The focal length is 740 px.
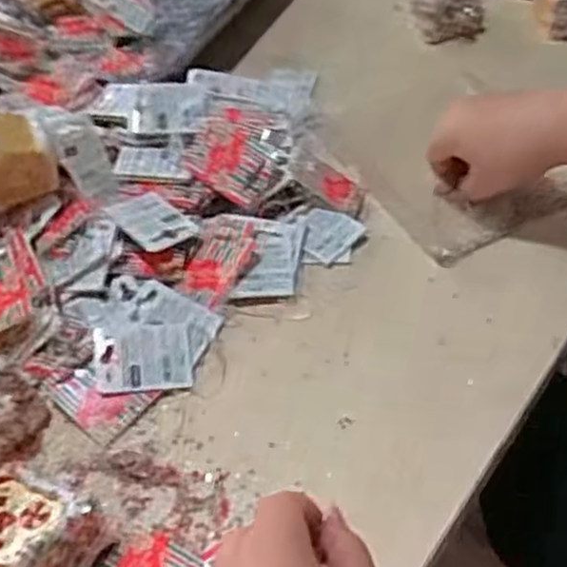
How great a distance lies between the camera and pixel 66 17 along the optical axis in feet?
2.54

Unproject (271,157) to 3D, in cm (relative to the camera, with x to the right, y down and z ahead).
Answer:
(-0.9, -9.5, 56.9)

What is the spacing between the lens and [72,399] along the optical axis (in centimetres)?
46.4

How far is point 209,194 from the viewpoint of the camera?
0.56 metres

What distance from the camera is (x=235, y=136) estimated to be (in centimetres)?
57.4

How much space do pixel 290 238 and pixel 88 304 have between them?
0.490ft

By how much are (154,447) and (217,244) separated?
0.15 metres

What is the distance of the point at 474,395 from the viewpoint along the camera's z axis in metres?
0.46

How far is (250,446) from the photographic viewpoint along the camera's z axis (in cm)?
43.9

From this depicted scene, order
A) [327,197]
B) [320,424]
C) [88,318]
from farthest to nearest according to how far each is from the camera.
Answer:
[327,197] → [88,318] → [320,424]

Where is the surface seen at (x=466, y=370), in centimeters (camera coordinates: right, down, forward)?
(11.7, 5.6, 46.8)

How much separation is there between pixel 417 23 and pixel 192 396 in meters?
0.46

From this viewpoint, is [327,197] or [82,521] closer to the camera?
[82,521]

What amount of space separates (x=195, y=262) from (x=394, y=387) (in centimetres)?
16.9

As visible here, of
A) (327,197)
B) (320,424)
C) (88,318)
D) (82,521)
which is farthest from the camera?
(327,197)

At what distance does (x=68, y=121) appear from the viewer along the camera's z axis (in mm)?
583

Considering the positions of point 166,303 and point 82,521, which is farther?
point 166,303

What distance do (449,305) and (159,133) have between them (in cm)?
26.7

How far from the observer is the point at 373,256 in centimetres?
54.0

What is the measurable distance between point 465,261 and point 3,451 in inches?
12.99

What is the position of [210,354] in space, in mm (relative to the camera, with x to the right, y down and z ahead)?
(-48, 47, 491)

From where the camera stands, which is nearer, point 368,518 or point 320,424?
point 368,518

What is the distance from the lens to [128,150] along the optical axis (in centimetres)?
59.7
